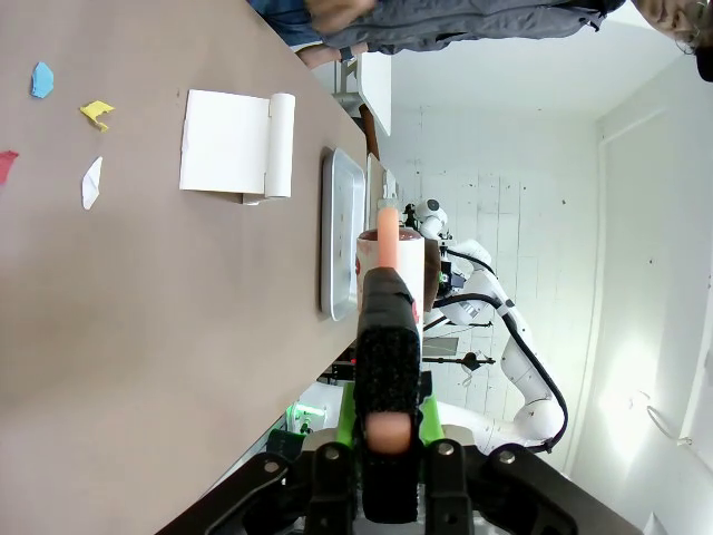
Query: For the log: distance between pixel x=271, y=419 and the white wall at pixel x=657, y=223? [metres]
Result: Best guess: 2.75 meters.
Query: For the log: distance between pixel x=588, y=231 and the roller at pixel x=387, y=357? [metres]
Result: Best guess: 3.77 meters.
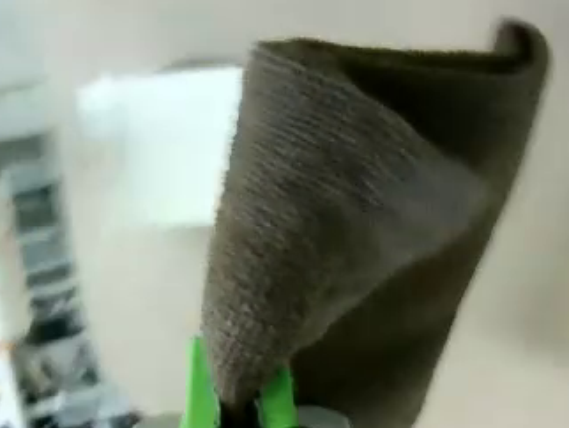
Query: For the log: distance between pixel x=66, y=397 and the cloth at pixel x=356, y=206? [metres]
Result: Best guess: 2.37 meters.
Query: For the log: distance between pixel x=122, y=59 and pixel x=313, y=280? [metres]
Result: Best guess: 0.49 meters.
